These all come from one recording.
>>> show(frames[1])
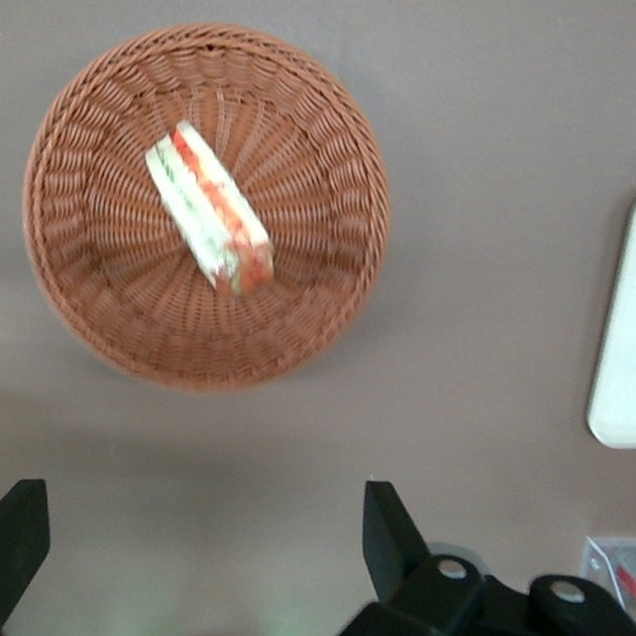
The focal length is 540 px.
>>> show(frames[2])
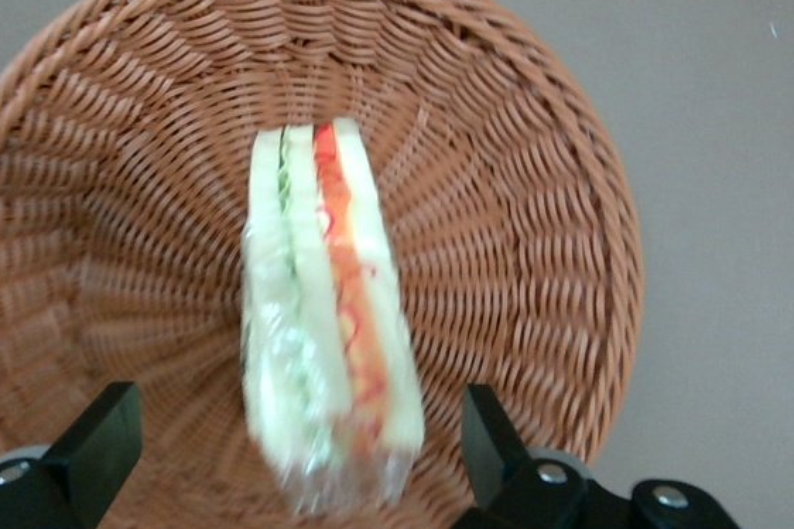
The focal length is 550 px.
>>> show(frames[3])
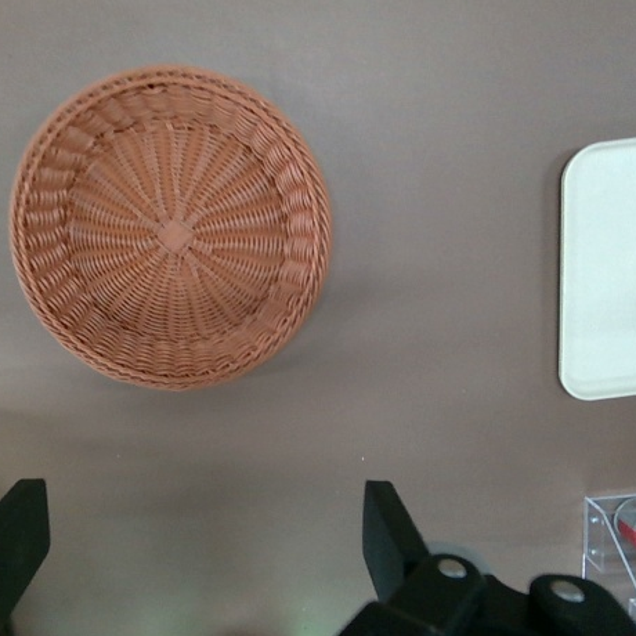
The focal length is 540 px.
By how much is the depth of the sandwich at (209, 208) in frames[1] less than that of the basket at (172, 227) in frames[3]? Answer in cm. 15.3 cm
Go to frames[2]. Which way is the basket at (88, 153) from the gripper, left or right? Left
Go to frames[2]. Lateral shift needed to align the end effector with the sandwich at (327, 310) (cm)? Right 0.6 cm
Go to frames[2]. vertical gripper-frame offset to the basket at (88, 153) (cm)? Up 6.6 cm
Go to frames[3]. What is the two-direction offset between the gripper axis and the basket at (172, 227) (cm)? Left 6.3 cm and up 7.8 cm
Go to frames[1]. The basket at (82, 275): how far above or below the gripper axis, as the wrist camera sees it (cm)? Up 3.7 cm
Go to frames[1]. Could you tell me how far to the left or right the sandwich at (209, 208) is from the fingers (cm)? Left 1.5 cm
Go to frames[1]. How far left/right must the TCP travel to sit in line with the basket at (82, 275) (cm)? Left 13.3 cm
